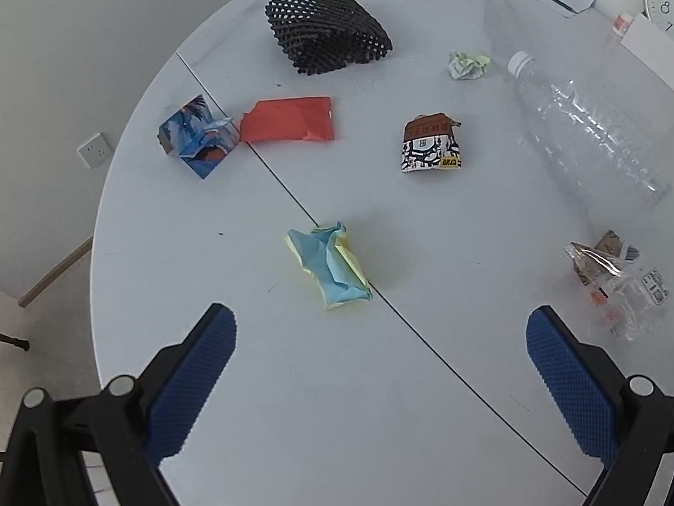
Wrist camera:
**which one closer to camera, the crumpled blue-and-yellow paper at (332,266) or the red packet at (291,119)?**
The crumpled blue-and-yellow paper

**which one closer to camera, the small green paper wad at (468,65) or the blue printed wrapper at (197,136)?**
The blue printed wrapper

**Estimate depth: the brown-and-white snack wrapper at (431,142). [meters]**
Roughly 0.302 meters

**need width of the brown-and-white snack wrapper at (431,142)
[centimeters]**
Roughly 4.7 centimeters

